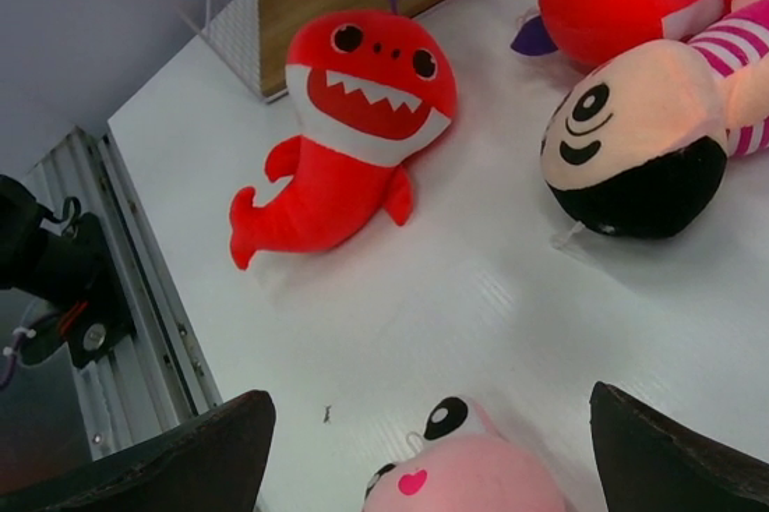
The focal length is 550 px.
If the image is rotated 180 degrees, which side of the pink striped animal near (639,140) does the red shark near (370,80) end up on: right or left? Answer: Right
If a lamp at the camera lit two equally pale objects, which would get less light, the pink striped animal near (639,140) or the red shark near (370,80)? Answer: The red shark
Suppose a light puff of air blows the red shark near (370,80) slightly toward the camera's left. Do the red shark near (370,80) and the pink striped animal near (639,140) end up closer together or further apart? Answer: Further apart
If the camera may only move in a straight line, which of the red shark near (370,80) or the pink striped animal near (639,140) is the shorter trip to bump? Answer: The pink striped animal
